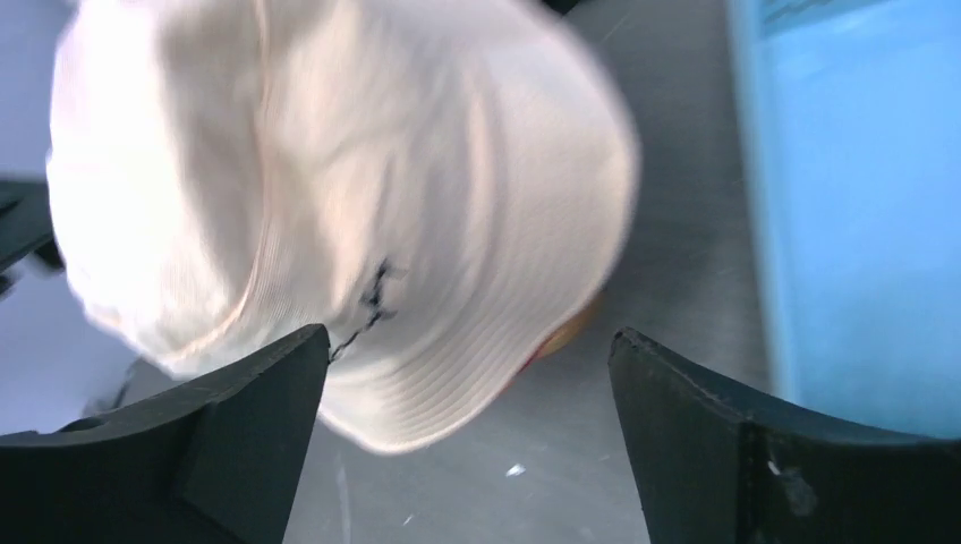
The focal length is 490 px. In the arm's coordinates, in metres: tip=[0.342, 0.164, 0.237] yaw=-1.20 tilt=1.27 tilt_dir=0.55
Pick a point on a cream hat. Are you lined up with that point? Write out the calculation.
Cream hat: pixel (345, 164)
Spot straight below the gripper: (633, 402)
Gap right in the picture ≈ -0.024 m
Gap up in the picture ≈ 0.050 m
Picture right, in the arm's axes = (cos(yaw), sin(yaw)) = (cos(-1.20), sin(-1.20)) = (0.362, -0.932)
Picture up, in the arm's axes = (-sin(yaw), cos(yaw)) = (0.932, 0.362)
Move = gap right × picture right + gap up × picture up = -0.024 × (0.362, -0.932) + 0.050 × (0.932, 0.362) = (0.038, 0.040) m
Target = tip + move = (0.342, 0.164) + (0.038, 0.040) = (0.380, 0.204) m
Length of the move = √(0.038² + 0.040²) = 0.055 m
Lined up (within 0.02 m)? 0.055 ≥ 0.02, so no
